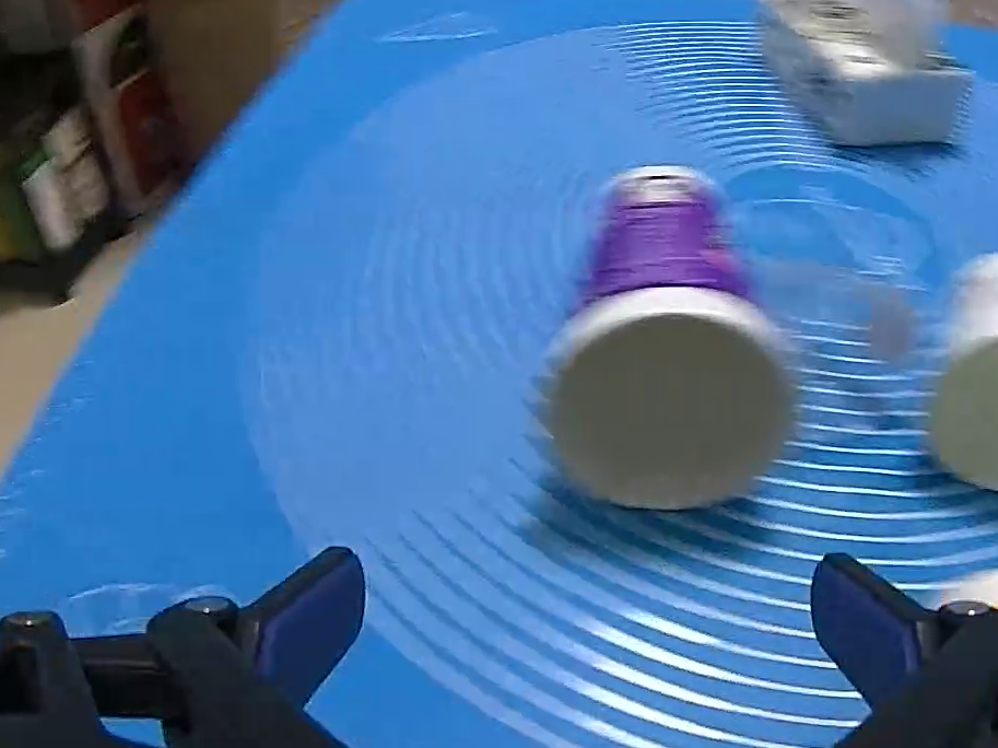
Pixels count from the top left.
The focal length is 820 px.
### If this photo were rotated 90 degrees counterclockwise, would the tissue box located at (824, 55) end up nearer the bottom or top? Format: JSON
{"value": "top"}

### If the photo were rotated 180 degrees, which side would the purple-printed cup end up on, left or right? Format: JSON
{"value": "left"}

